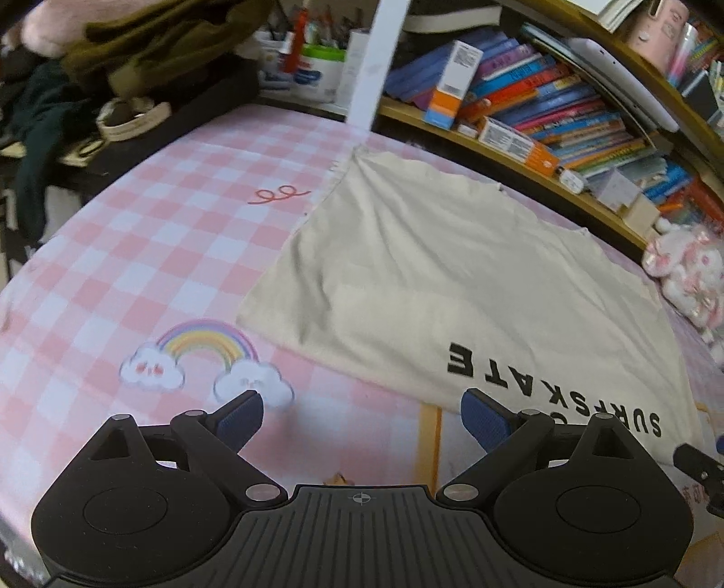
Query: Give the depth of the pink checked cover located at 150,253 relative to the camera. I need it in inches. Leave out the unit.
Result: 8.6
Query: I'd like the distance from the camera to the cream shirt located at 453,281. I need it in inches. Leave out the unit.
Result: 10.4
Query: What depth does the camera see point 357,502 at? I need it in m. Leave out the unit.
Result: 0.057
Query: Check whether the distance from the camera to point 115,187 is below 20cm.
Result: no
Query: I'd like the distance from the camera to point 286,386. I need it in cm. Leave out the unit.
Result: 18.7
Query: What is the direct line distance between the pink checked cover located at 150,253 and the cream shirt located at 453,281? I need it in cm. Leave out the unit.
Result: 24.0
